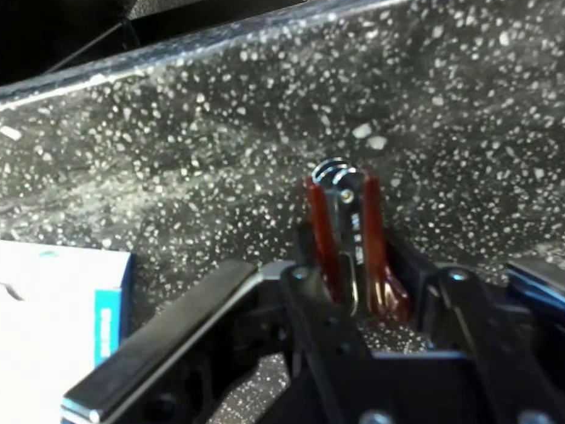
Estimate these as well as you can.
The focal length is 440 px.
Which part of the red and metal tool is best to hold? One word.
Handles
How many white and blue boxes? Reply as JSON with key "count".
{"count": 1}
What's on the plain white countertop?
The countertop is dark and speckled, not plain white.
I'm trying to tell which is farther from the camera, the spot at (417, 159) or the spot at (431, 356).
I'd go with the spot at (417, 159).
